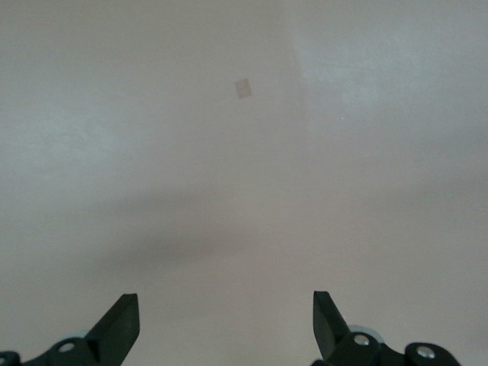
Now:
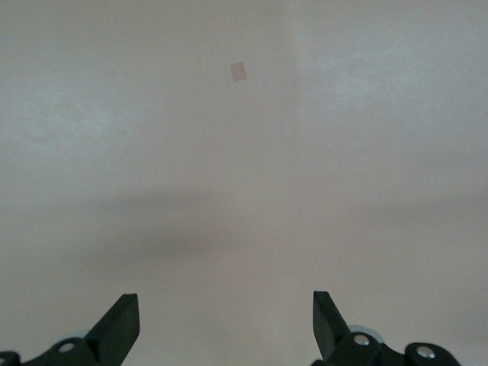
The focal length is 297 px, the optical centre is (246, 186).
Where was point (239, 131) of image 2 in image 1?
[248, 148]
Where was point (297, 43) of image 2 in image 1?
[301, 56]
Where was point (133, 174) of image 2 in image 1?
[142, 199]
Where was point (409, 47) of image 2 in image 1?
[416, 52]
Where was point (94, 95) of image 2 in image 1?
[98, 122]
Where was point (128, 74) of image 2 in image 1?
[131, 98]
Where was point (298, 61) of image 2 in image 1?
[303, 74]
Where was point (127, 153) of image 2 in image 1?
[135, 178]
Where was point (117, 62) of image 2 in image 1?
[120, 87]
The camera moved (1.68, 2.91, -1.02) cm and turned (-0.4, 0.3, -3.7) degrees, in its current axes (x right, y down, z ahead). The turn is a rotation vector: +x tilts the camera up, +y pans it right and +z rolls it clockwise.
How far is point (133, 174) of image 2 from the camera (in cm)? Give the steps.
In image 1: (142, 199)
Lens distortion: small
With the camera's turn undone = (142, 199) rotated by (0.4, -0.3, 3.7) degrees = (140, 190)
Parallax in y = 190 − 174 = 16 px
Pixels from centre = 190 − 186 = 4 px
Depth = (focal length × move down − pixels from centre × move ahead) ÷ parallax = (297 × 2.91 − 4 × (-1.02)) ÷ 16 = (864.27 − (-4.08)) ÷ 16 = 868.35 ÷ 16 = 54.3 cm
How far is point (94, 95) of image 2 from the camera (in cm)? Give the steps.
In image 1: (98, 122)
Lens distortion: small
With the camera's turn undone = (98, 122) rotated by (0.4, -0.3, 3.7) degrees = (100, 110)
Parallax in y = 110 − 95 = 15 px
Pixels from centre = 110 − 186 = -76 px
Depth = (focal length × move down − pixels from centre × move ahead) ÷ parallax = (297 × 2.91 − (-76) × (-1.02)) ÷ 15 = (864.27 − 77.52) ÷ 15 = 786.75 ÷ 15 = 52.5 cm
